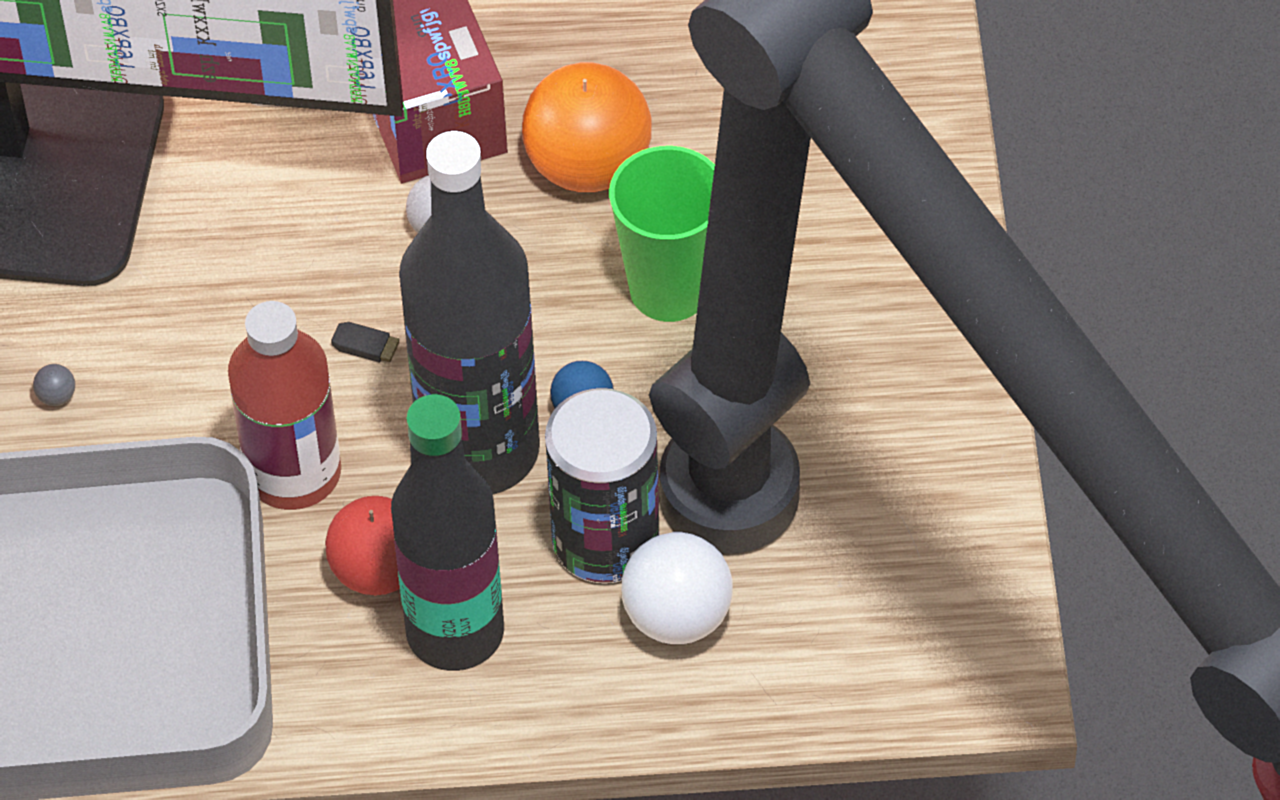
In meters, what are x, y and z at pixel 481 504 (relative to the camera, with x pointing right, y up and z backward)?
(-0.091, -0.060, -2.524)

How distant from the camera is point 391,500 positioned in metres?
2.543

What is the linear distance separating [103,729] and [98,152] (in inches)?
16.80

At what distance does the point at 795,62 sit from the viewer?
224.6 centimetres

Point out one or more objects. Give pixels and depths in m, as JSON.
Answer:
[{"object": "bottle", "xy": [472, 318], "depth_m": 2.552}]

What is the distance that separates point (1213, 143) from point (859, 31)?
1.792 metres

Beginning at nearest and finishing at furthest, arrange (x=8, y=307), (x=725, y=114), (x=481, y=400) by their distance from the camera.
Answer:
1. (x=725, y=114)
2. (x=481, y=400)
3. (x=8, y=307)

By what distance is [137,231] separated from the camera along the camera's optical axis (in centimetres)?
282.5

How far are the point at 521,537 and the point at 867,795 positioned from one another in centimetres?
102.9

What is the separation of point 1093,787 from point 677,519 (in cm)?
107.5

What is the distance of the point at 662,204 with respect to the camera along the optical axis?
2762 mm

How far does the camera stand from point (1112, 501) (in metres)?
2.259

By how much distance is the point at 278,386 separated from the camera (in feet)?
8.548

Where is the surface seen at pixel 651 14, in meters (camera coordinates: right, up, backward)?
(0.008, 0.256, -2.917)

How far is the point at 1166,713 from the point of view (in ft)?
12.120

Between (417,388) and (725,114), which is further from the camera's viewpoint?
(417,388)

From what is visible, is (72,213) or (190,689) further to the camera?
(72,213)

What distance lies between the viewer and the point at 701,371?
2.556 m
